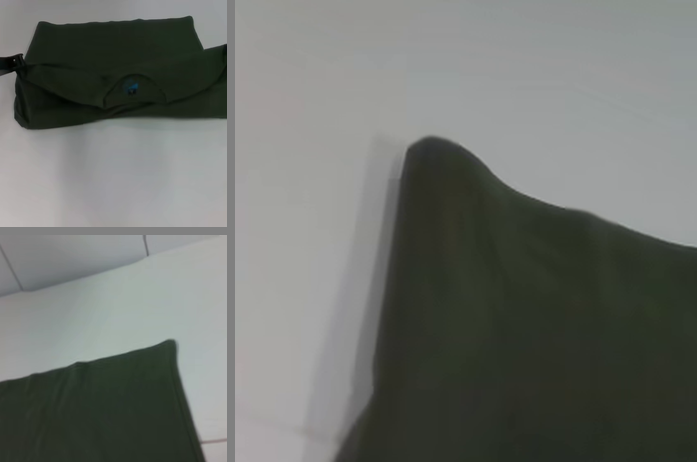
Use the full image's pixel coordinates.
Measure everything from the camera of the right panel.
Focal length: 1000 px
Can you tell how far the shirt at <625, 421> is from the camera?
about 370mm
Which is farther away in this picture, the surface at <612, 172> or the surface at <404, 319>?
the surface at <612, 172>
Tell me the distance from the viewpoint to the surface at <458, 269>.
about 385mm
